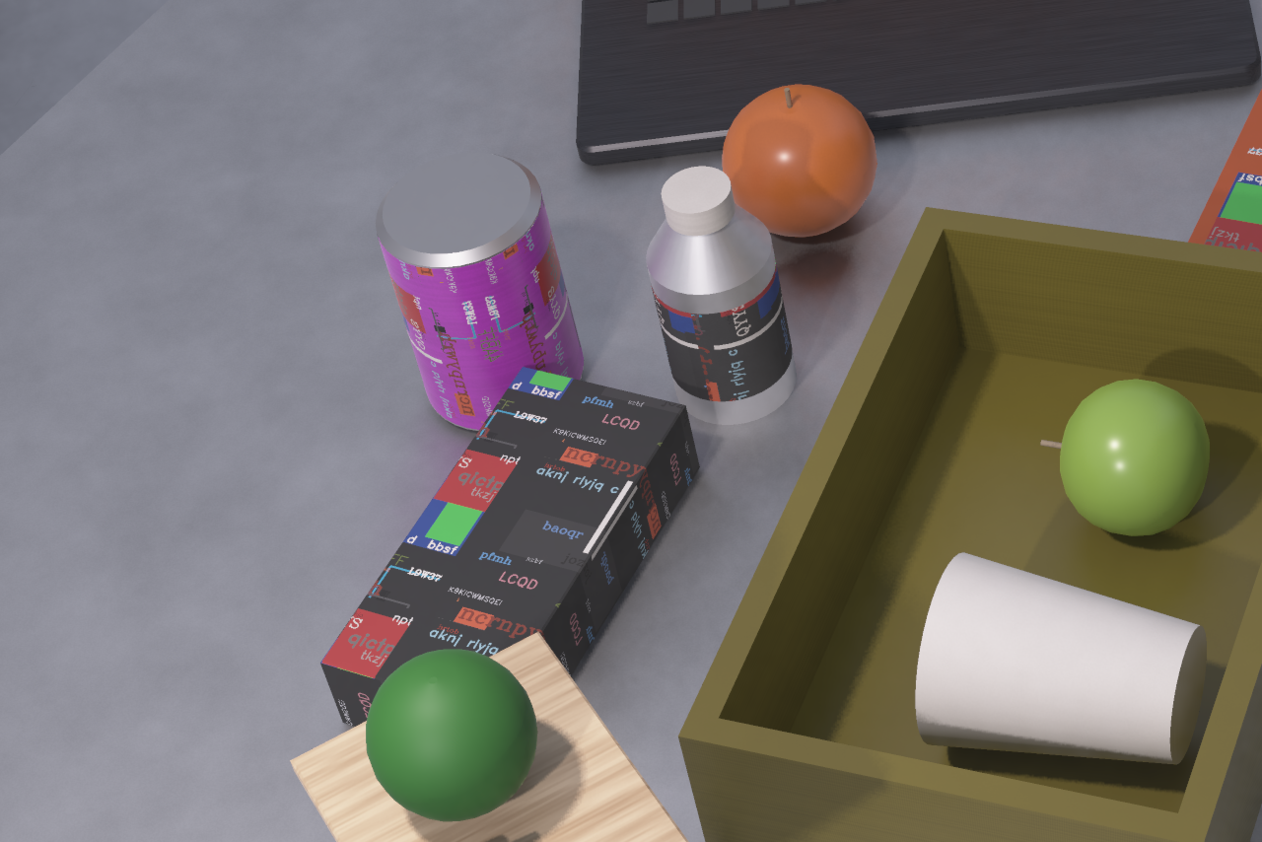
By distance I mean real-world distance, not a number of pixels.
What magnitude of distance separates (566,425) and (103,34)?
1.881 meters

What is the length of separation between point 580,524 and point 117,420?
0.893 feet

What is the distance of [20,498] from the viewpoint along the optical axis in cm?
140.7

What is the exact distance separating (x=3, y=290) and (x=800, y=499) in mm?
489

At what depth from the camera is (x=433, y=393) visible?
54.38 inches

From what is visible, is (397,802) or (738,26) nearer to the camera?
(397,802)

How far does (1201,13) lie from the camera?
1.484 metres

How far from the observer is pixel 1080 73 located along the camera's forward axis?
1469 mm

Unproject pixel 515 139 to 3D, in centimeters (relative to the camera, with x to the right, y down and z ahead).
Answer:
(-5.8, -14.1, 152.6)

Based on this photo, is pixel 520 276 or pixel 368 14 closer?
pixel 520 276

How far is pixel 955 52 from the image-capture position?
58.88 inches

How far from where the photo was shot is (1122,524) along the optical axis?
1.241 metres

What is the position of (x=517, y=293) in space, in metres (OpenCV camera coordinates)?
(-0.049, -0.056, 1.326)

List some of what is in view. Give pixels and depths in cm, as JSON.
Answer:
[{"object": "can", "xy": [476, 281], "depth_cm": 131.3}, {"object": "ball", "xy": [451, 735], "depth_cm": 97.9}]

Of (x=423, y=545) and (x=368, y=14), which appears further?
(x=368, y=14)

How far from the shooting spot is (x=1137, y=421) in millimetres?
1229

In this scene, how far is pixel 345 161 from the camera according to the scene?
5.045 ft

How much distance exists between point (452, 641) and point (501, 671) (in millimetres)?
247
